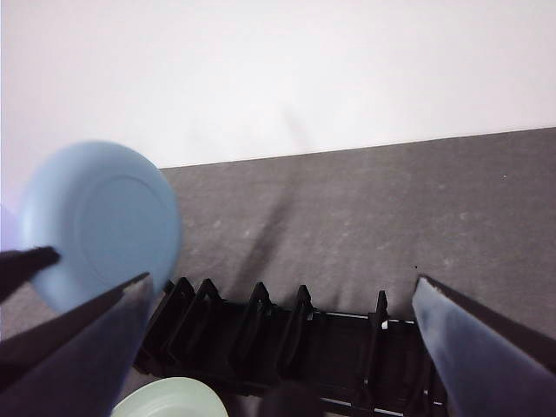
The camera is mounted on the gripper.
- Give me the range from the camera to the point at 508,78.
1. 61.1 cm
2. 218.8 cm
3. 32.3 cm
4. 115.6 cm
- 1
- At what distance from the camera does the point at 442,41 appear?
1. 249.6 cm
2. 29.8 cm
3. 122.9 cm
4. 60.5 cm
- 4
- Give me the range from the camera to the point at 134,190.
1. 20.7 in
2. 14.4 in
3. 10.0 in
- 2
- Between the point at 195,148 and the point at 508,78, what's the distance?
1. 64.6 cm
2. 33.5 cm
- 1
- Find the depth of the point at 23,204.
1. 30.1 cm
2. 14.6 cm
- 1
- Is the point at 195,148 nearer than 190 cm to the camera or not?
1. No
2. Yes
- 2
